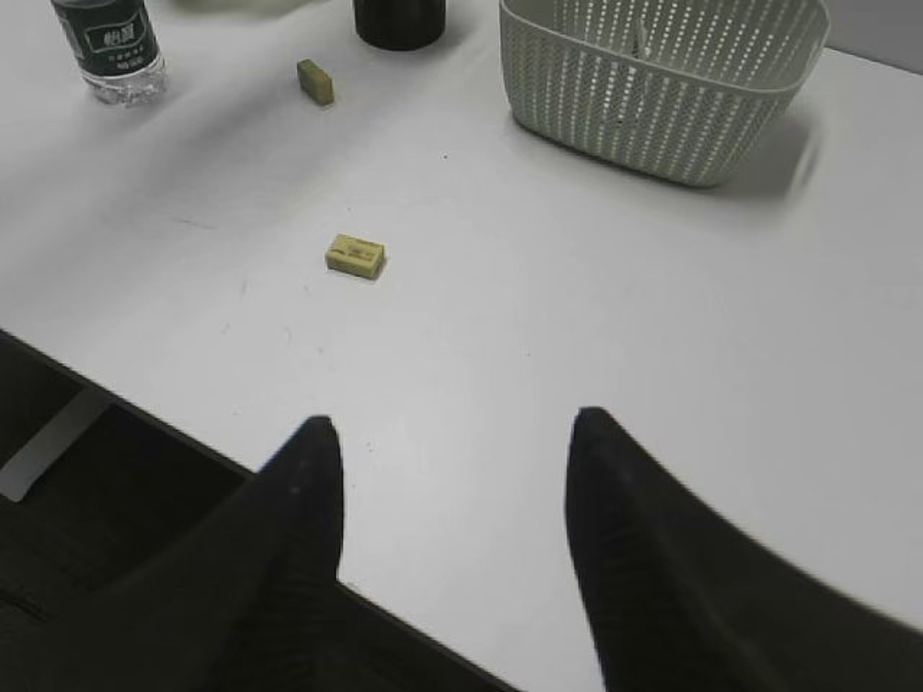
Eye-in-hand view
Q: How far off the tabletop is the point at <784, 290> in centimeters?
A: 0.0 centimetres
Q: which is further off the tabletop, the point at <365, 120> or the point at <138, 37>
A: the point at <138, 37>
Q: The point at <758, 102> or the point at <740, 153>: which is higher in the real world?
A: the point at <758, 102>
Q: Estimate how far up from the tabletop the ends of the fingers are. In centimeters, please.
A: 22.3 centimetres
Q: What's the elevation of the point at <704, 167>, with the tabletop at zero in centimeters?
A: 2.2 centimetres
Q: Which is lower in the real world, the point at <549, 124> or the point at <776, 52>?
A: the point at <549, 124>
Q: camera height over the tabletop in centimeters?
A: 33.4 centimetres
